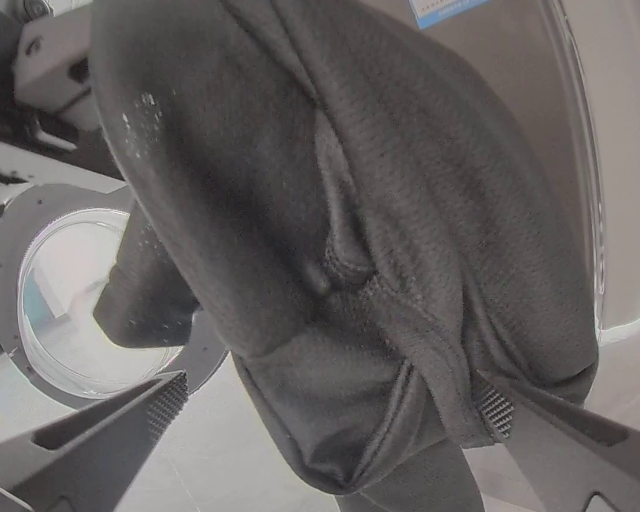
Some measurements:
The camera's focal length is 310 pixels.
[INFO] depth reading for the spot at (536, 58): 115 millimetres.
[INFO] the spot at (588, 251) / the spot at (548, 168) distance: 58 millimetres.
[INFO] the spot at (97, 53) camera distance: 49 millimetres.
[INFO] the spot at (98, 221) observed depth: 413 millimetres.
